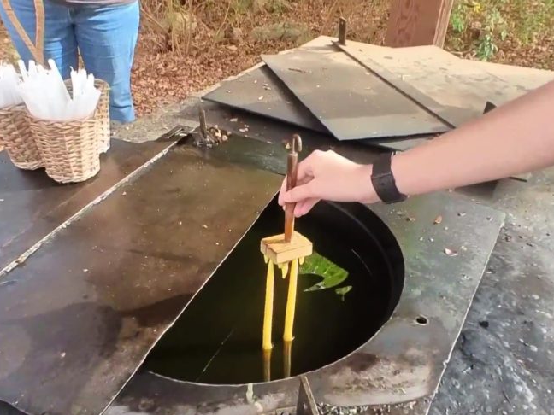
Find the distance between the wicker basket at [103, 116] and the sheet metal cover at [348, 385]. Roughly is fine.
639 mm

